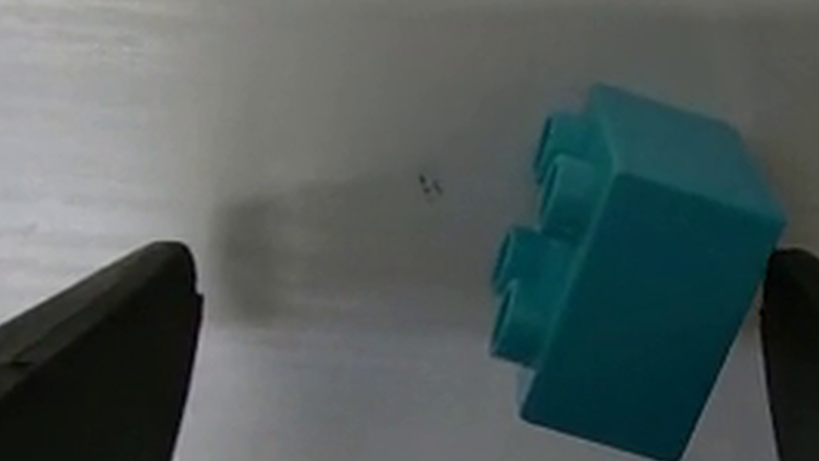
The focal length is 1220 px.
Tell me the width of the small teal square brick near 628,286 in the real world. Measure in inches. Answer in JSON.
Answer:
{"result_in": 1.1}
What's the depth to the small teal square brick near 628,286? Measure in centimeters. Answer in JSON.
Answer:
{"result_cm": 13.0}
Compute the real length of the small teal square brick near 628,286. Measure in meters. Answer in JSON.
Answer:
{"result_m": 0.040}
